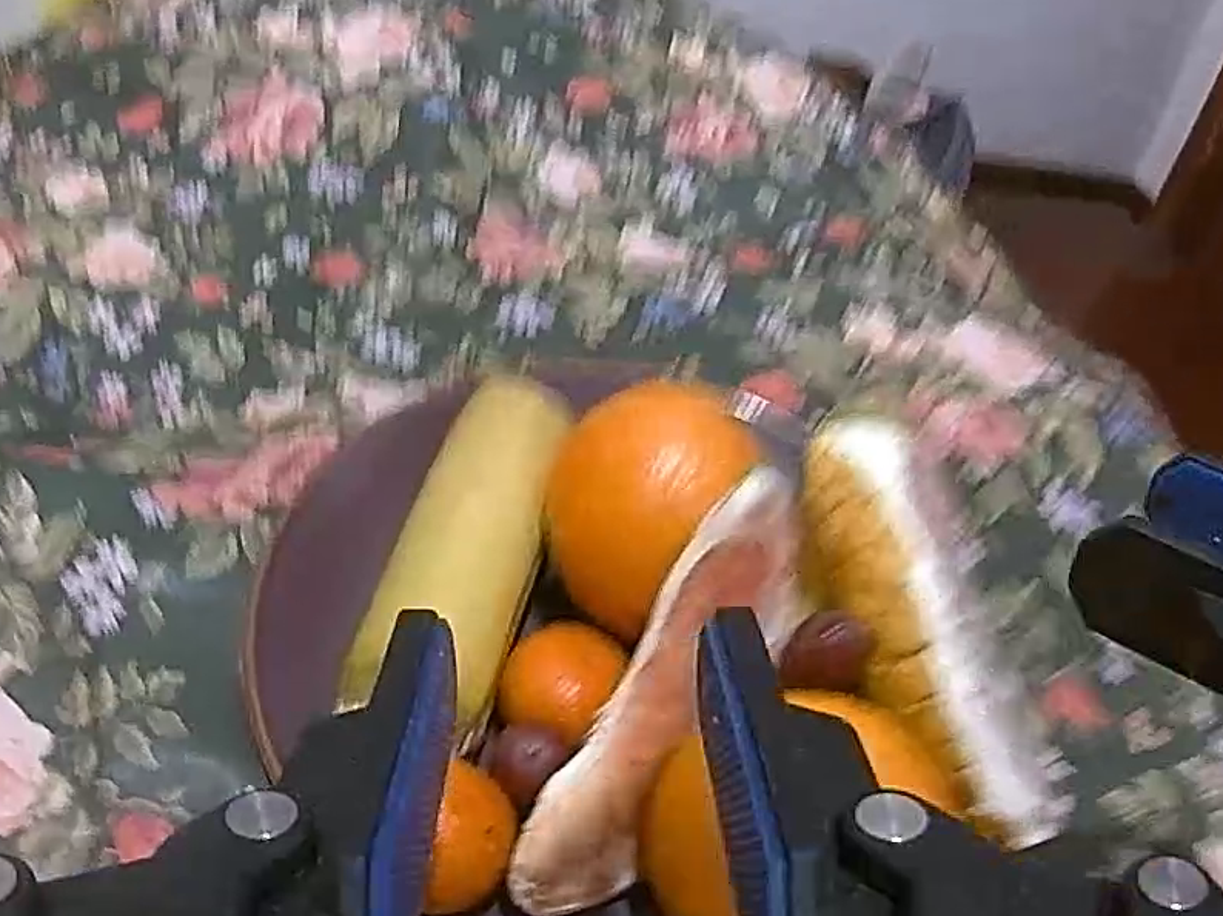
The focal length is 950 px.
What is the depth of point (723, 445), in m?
0.226
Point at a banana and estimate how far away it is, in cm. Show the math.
Location: (465, 556)
Endpoints: (401, 531), (533, 579)
Size in pixels = sqrt((533 - 401)**2 + (579 - 531)**2) = 140 px
Physical size ~ 3.5 cm
Distance from the camera = focal length * physical size / size in pixels = 950 * 3.5 / 140 = 23.8 cm
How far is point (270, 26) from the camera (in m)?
0.500
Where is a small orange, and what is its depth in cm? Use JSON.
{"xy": [473, 819], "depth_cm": 17.2}
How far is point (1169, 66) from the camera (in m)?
1.878
